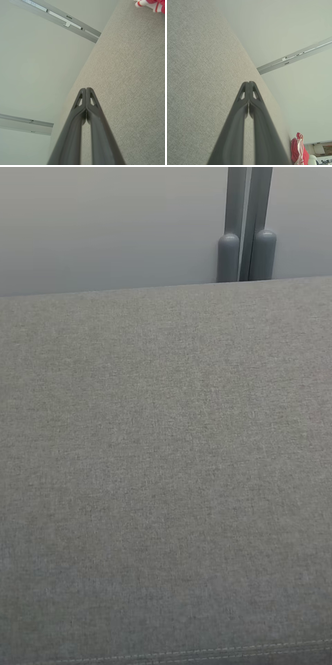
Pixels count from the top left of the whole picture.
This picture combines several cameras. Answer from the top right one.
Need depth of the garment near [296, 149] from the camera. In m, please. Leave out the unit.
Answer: 0.54
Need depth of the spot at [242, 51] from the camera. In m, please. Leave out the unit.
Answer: 0.44
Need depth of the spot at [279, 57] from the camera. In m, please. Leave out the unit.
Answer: 0.83
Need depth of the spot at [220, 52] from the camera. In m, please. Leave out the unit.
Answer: 0.29
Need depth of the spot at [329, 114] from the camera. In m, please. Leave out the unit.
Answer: 1.10
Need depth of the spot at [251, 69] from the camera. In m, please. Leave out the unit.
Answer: 0.45
